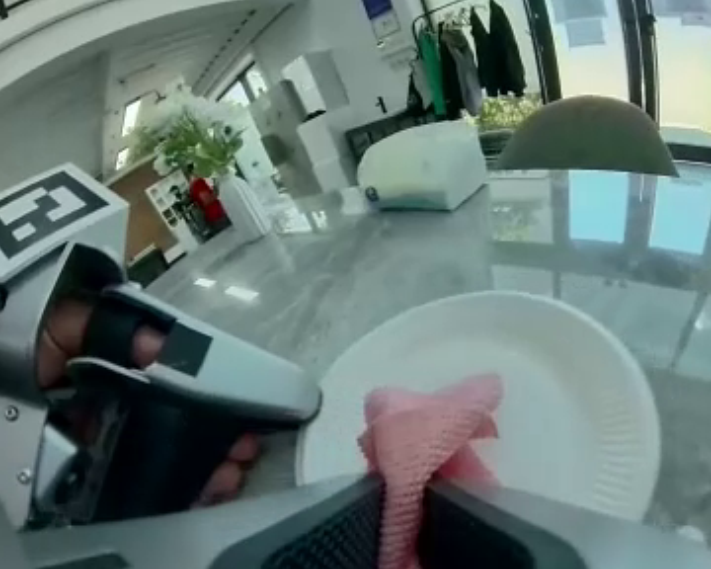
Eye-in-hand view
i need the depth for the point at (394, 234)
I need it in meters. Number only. 0.323
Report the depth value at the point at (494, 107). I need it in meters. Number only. 2.560
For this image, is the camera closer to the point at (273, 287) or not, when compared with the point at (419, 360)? no
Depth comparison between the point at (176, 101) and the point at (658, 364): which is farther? point at (176, 101)
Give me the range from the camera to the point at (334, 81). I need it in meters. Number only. 3.133
